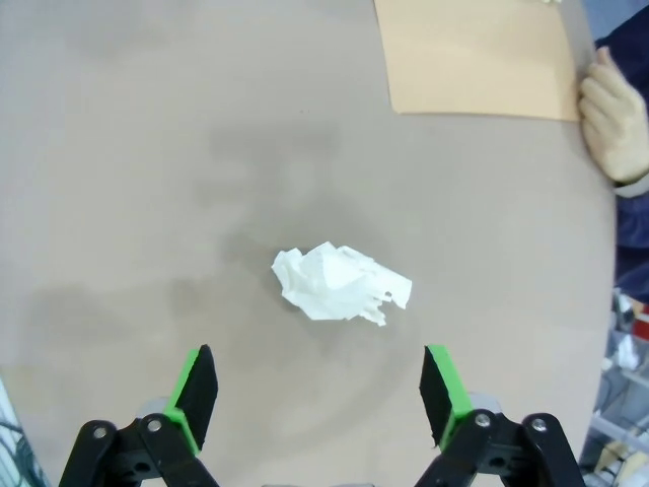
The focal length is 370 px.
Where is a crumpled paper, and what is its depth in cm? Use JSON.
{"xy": [344, 283], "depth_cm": 20.5}
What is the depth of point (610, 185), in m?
0.297
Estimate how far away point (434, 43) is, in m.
0.245
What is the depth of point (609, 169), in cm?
27.4
